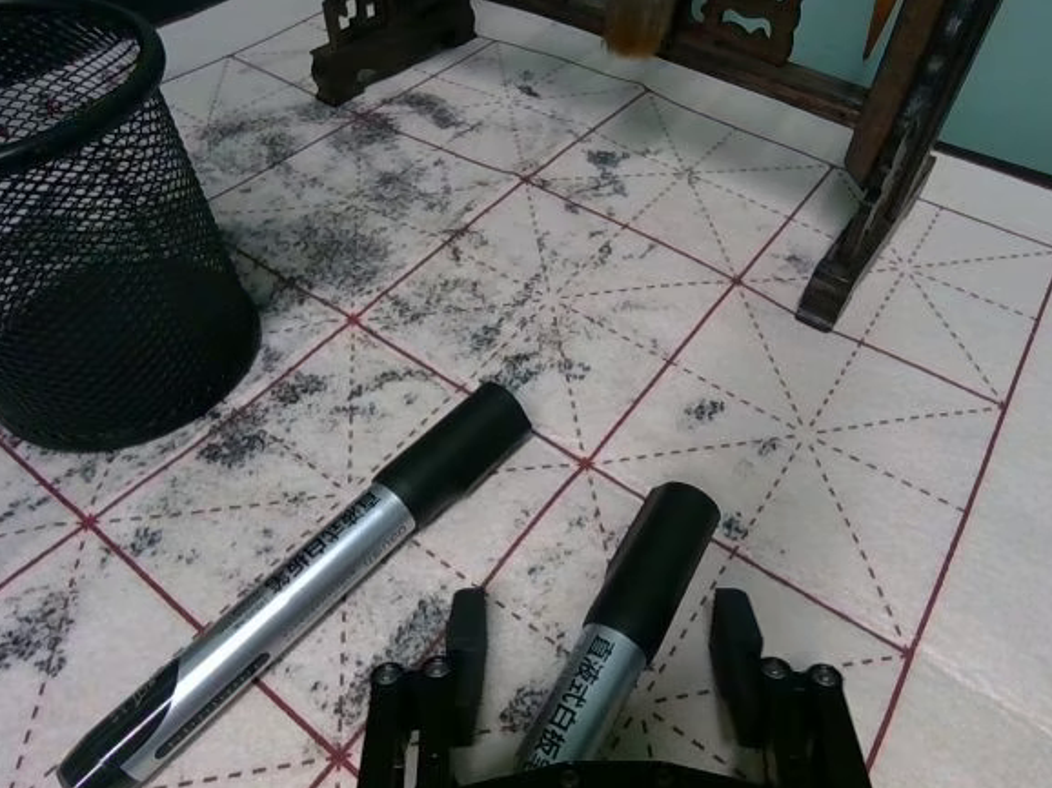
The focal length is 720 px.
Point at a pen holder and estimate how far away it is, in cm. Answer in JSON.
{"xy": [90, 264], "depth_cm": 17.6}
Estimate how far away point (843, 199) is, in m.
0.307
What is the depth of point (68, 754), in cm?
16.2
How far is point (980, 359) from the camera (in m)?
0.248
